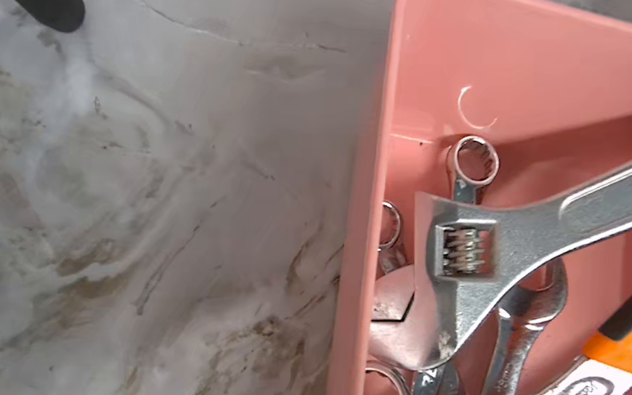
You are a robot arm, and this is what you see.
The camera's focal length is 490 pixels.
distance point (152, 197) and the salmon-pink storage box at (519, 51)
(Unit: centimetres) Reply in plain English. The estimated distance from the salmon-pink storage box at (519, 51) to point (152, 197) is 14.5 cm.
i need the depth for the salmon-pink storage box at (519, 51)
(Unit: centimetres) Reply in plain English. In camera coordinates, the salmon-pink storage box at (519, 51) has a depth of 16.6 cm.
Camera distance of point (76, 340)? (Unit: centimetres) Reply in plain English. In this image, the depth of point (76, 340) is roughly 18.7 cm.
